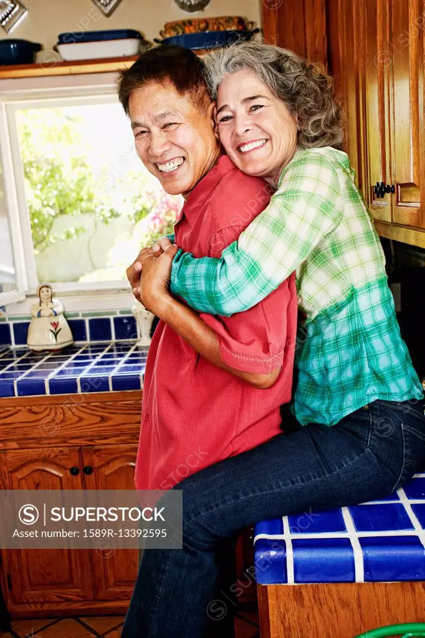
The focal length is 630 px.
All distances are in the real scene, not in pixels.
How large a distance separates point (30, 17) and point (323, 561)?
8.34 feet

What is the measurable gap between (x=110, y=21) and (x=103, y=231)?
2.95 ft

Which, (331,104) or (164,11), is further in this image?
(164,11)

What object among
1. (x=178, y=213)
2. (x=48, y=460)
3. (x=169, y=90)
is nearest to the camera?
(x=169, y=90)

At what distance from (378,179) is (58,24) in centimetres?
174

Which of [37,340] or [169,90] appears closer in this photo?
[169,90]

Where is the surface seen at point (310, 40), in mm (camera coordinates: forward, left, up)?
(2096, -324, 922)

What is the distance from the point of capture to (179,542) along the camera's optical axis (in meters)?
1.17

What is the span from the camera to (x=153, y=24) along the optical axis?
2705mm

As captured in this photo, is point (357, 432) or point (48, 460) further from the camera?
point (48, 460)

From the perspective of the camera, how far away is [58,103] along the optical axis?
2.82 metres

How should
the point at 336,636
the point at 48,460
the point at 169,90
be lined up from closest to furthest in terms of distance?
the point at 336,636, the point at 169,90, the point at 48,460

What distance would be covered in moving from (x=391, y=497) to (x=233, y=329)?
47 centimetres

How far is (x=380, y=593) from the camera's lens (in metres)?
1.12

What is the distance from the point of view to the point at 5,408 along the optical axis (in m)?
2.30

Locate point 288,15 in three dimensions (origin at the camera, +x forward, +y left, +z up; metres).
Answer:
(2.26, -0.27, 1.08)

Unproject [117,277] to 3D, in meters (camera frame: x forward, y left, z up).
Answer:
(2.96, 0.44, 0.19)

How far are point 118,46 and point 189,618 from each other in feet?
7.20

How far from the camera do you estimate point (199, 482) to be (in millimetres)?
1219

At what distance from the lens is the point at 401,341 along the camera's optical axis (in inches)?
52.2

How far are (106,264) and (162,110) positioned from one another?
168 centimetres

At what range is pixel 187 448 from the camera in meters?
1.28

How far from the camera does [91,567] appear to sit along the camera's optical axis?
7.91ft
